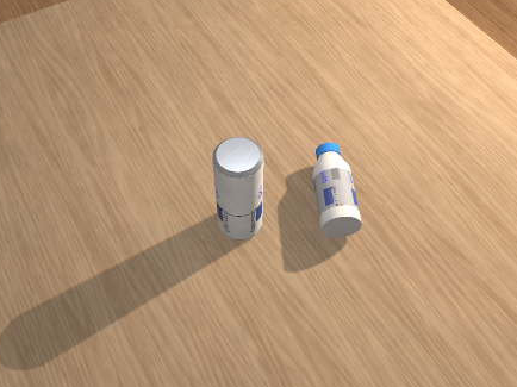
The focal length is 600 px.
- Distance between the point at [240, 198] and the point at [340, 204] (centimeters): 12.4
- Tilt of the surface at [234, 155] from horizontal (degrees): 0
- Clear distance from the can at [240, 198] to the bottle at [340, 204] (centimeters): 6.6
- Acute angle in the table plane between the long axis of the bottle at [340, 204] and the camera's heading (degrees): 5
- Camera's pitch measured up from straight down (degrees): 34
